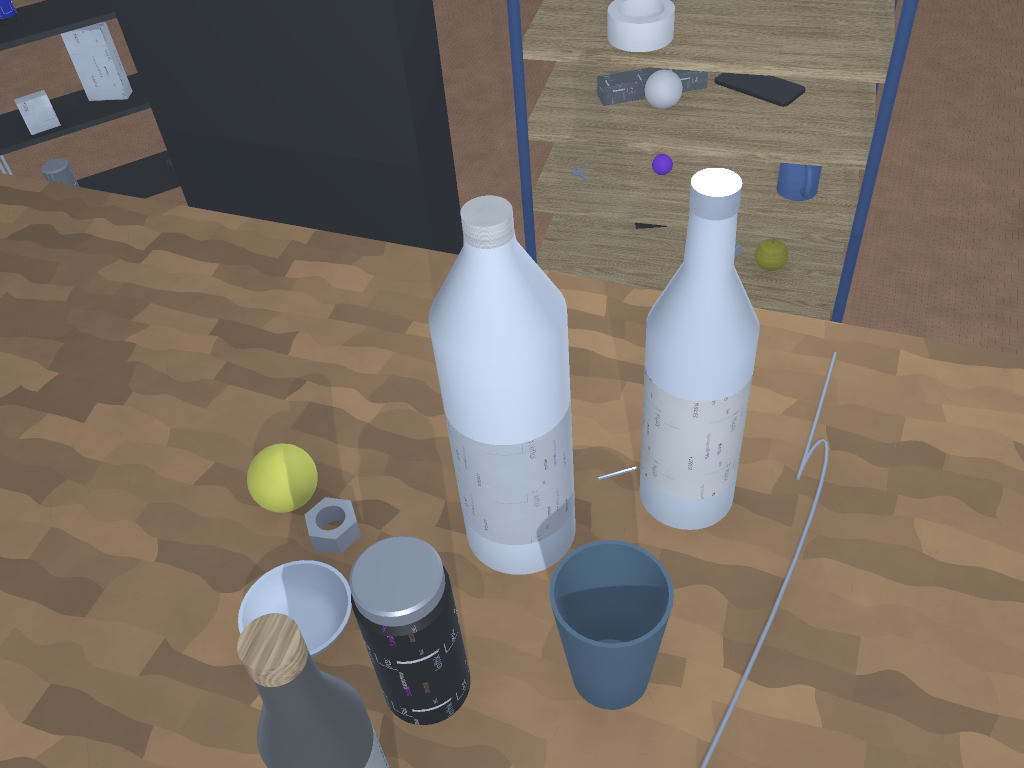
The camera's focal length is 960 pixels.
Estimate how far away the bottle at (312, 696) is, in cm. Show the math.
Actual size ≈ 4.8 cm
Opposite edges: (260, 717), (346, 683)
Size in pixels = √((346 − 260)² + (717 − 683)²) = 92 px
Distance from the camera = focal length × actual size ÷ size in pixels = 960 × 4.8 ÷ 92 = 50.1 cm
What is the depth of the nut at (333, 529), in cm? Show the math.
Actual size ≈ 4.7 cm
Opposite edges: (325, 498), (340, 553)
Size in pixels = √((340 − 325)² + (553 − 498)²) = 57 px
Distance from the camera = focal length × actual size ÷ size in pixels = 960 × 4.7 ÷ 57 = 79.2 cm
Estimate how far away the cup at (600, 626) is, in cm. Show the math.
Actual size ≈ 7.4 cm
Opposite edges: (561, 638), (672, 606)
Size in pixels = √((672 − 561)² + (638 − 606)²) = 116 px
Distance from the camera = focal length × actual size ÷ size in pixels = 960 × 7.4 ÷ 116 = 61.2 cm
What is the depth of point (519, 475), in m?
0.66
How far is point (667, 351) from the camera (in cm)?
63.5
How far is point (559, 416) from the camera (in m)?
0.64
